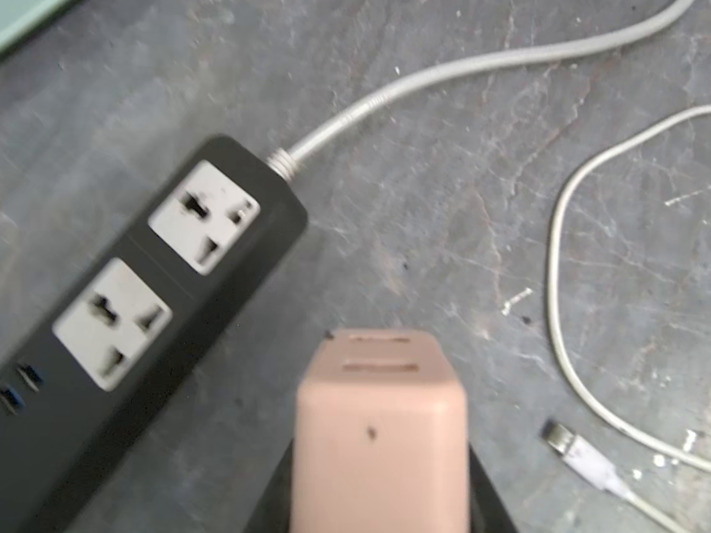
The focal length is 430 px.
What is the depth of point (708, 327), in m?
0.17
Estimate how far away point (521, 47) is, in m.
0.22
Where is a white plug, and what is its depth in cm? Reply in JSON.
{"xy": [116, 319], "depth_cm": 16.4}
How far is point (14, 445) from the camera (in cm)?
15.2
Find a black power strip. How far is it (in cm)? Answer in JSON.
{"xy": [34, 442], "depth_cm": 15.2}
